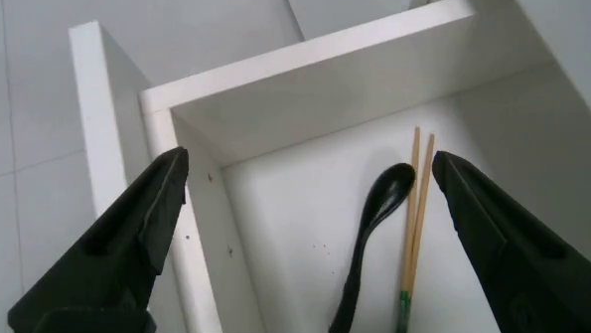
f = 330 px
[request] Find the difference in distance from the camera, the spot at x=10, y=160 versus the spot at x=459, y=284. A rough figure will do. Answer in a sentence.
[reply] I'd say 49 cm.
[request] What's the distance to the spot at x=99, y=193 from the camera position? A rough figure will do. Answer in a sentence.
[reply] The spot at x=99, y=193 sits about 17 cm away.
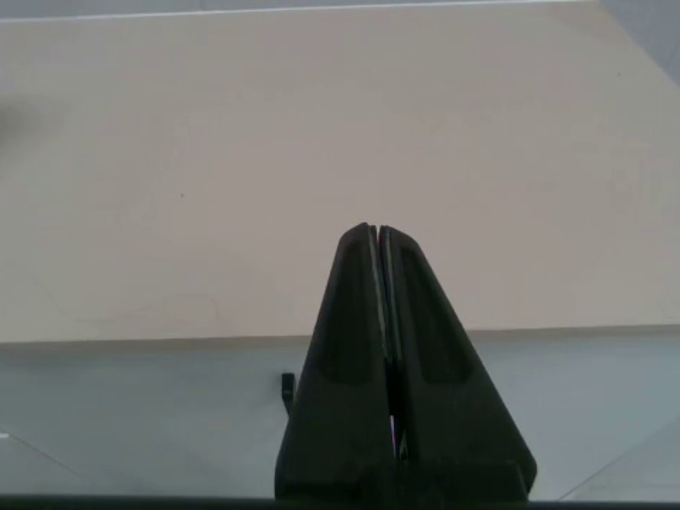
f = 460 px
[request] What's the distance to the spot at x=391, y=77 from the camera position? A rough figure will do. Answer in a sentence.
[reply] The spot at x=391, y=77 sits about 59 cm away.
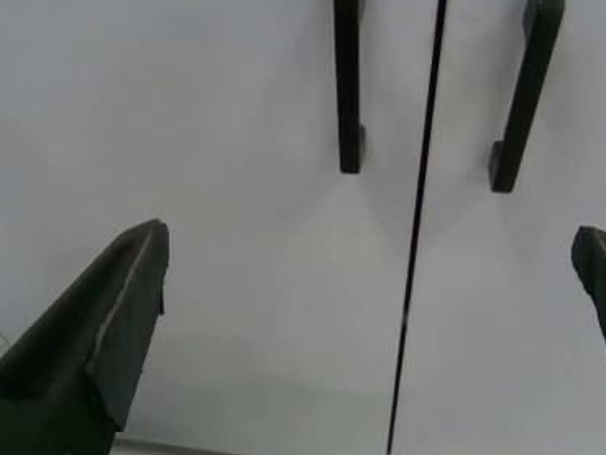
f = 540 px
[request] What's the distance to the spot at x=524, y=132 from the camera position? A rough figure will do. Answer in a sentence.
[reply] The spot at x=524, y=132 sits about 25 cm away.
